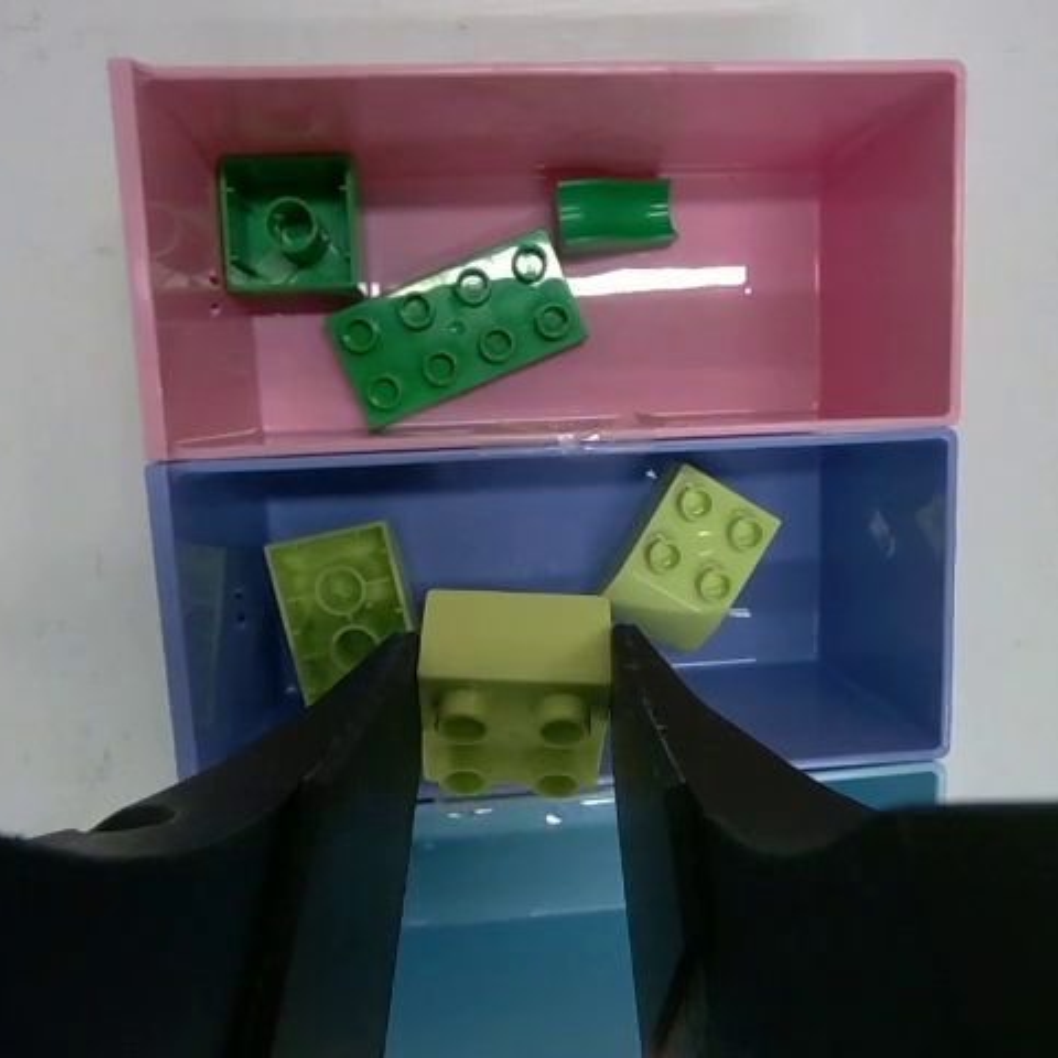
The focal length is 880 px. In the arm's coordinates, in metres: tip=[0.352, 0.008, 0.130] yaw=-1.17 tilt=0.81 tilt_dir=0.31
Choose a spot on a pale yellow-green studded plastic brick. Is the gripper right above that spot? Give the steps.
Pale yellow-green studded plastic brick: at (512, 655)
Going straight down, the gripper lands at: (518, 647)
Offset right in the picture: about -0.001 m
Offset up in the picture: about 0.000 m
Picture right, in the arm's axes = (cos(yaw), sin(yaw)) = (cos(-1.17), sin(-1.17)) = (0.390, -0.921)
Picture up, in the arm's axes = (-sin(yaw), cos(yaw)) = (0.921, 0.390)
Move = offset right * picture right + offset up * picture up = -0.001 * (0.390, -0.921) + 0.000 * (0.921, 0.390) = (0.000, 0.001) m
New position = tip + move = (0.352, 0.008) + (0.000, 0.001) = (0.352, 0.009) m
Length of the move = sqrt(0.000^2 + 0.001^2) = 0.001 m
Lined up (within 0.02 m)? 0.001 < 0.02, so yes
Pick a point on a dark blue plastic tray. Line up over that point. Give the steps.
Dark blue plastic tray: at (166, 591)
Going straight down, the gripper lands at: (518, 647)
Offset right in the picture: about -0.067 m
Offset up in the picture: about 0.008 m
Picture right, in the arm's axes = (cos(yaw), sin(yaw)) = (cos(-1.17), sin(-1.17)) = (0.390, -0.921)
Picture up, in the arm's axes = (-sin(yaw), cos(yaw)) = (0.921, 0.390)
Move = offset right * picture right + offset up * picture up = -0.067 * (0.390, -0.921) + 0.008 * (0.921, 0.390) = (-0.019, 0.065) m
New position = tip + move = (0.352, 0.008) + (-0.019, 0.065) = (0.333, 0.073) m
Length of the move = sqrt((-0.019)^2 + 0.065^2) = 0.068 m
Lined up to begin with (within 0.02 m)? 0.068 >= 0.02, so no
